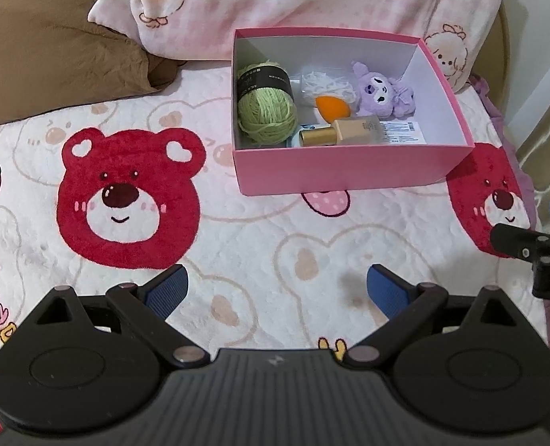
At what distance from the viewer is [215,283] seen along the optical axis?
1.092ft

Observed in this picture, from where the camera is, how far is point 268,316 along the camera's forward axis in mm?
322

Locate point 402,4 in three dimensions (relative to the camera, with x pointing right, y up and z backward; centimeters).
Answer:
(19.8, 33.0, -33.3)

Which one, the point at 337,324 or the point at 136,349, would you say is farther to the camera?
the point at 337,324

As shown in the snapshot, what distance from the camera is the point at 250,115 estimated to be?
34.7 centimetres

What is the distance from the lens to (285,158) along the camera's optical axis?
0.293 metres

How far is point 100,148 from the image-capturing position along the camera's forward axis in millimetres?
387

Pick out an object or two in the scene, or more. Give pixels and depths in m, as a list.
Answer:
- pink box [351,175]: 0.343 m

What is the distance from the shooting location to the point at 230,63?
1.474ft

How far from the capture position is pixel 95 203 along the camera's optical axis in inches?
14.06

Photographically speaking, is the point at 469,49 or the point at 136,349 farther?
the point at 469,49

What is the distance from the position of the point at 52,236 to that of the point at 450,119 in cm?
57.1

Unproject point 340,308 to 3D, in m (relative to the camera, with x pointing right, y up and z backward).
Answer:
(0.075, -0.098, -0.327)

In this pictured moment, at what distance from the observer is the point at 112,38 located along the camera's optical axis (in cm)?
34.9

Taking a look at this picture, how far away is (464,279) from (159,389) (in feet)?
1.322

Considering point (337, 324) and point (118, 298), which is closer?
point (118, 298)

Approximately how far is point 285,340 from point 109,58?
47.2 centimetres

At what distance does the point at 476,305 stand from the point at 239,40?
16.08 inches
